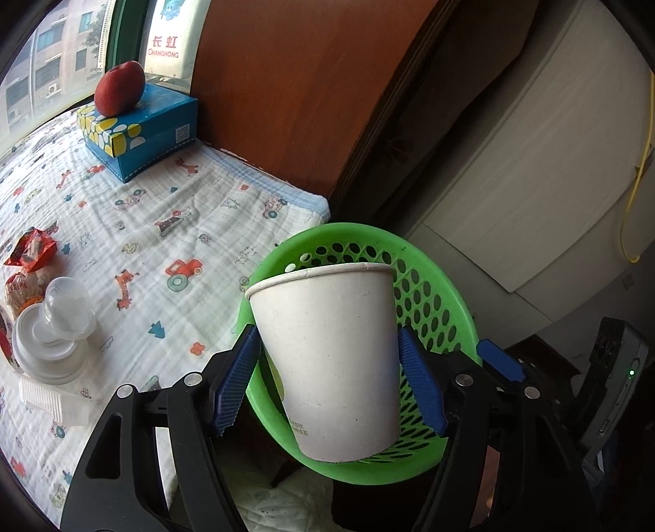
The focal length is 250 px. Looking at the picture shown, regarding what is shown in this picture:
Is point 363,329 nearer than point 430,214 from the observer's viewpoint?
Yes

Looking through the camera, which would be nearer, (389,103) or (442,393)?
(442,393)

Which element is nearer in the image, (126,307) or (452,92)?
(126,307)

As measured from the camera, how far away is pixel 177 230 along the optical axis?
26.0 centimetres

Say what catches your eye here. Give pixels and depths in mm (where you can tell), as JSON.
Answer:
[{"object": "white paper cup", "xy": [327, 359], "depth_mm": 91}, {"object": "blue tissue box", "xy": [139, 131], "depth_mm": 233}, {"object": "green perforated basket", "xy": [442, 294], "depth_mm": 302}, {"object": "wooden panel", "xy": [307, 82], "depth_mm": 255}, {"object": "red apple", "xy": [119, 88]}]

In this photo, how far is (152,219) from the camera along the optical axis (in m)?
0.256

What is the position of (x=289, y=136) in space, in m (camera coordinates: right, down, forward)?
(-0.057, -0.179, 0.318)

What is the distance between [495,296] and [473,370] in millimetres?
736

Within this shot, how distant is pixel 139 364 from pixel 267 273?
152 mm

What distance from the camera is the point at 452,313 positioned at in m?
0.292

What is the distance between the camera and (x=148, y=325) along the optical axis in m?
0.191

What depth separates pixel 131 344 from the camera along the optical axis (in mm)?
174

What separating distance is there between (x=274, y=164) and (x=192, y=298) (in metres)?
0.237

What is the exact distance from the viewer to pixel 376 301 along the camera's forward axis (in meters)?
0.101

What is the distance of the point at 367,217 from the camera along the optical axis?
0.763 m

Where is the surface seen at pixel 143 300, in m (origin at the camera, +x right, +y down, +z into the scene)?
(-0.187, 0.036, 0.202)

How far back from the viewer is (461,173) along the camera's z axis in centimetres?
47.2

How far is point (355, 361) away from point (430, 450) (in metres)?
0.176
